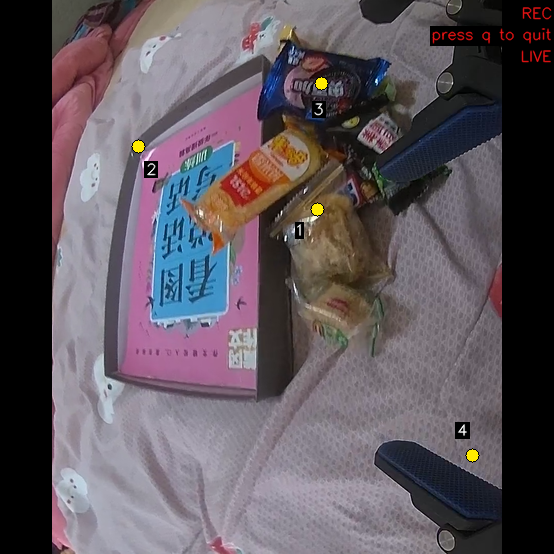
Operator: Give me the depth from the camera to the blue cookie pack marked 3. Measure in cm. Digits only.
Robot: 17.9
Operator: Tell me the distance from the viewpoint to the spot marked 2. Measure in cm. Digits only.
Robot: 37.6
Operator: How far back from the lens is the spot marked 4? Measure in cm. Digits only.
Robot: 12.8
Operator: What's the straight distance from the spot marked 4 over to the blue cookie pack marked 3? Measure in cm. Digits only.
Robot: 24.4
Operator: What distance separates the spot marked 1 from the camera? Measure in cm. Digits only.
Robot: 17.8
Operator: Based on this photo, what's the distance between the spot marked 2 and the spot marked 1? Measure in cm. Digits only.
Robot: 32.4
